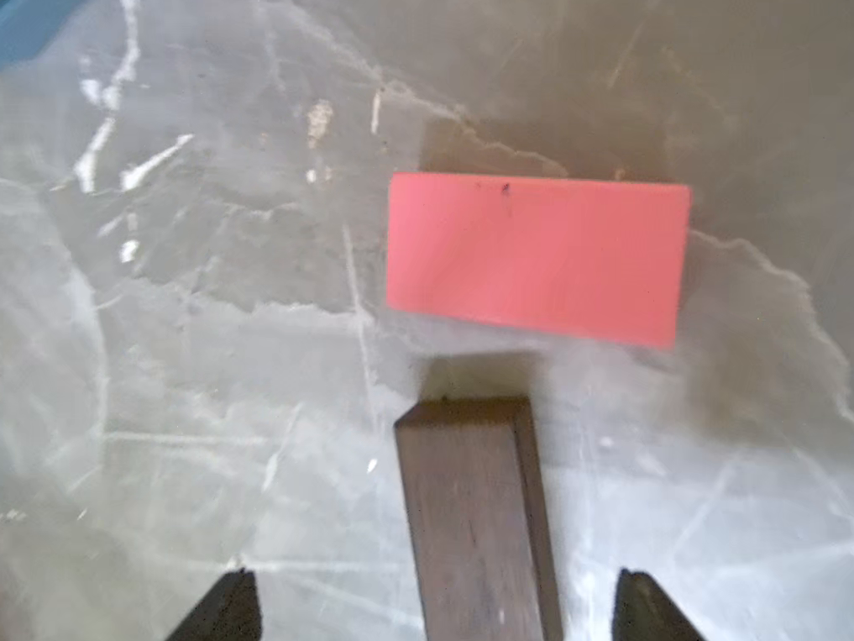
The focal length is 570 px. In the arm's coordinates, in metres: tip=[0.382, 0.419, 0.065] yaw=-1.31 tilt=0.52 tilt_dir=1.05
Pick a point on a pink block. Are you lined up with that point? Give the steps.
Pink block: at (540, 260)
Spot straight below the gripper: (483, 513)
Offset right in the picture: about 0.011 m
Offset up in the picture: about 0.053 m
Picture right, in the arm's axes = (cos(yaw), sin(yaw)) = (cos(-1.31), sin(-1.31)) = (0.258, -0.966)
Picture up, in the arm's axes = (-sin(yaw), cos(yaw)) = (0.966, 0.258)
Move = offset right * picture right + offset up * picture up = 0.011 * (0.258, -0.966) + 0.053 * (0.966, 0.258) = (0.054, 0.003) m
Goal = tip + move = (0.382, 0.419) + (0.054, 0.003) = (0.436, 0.422) m
Distance to move = sqrt(0.054^2 + 0.003^2) = 0.054 m
Lined up (within 0.02 m)? 0.054 >= 0.02, so no
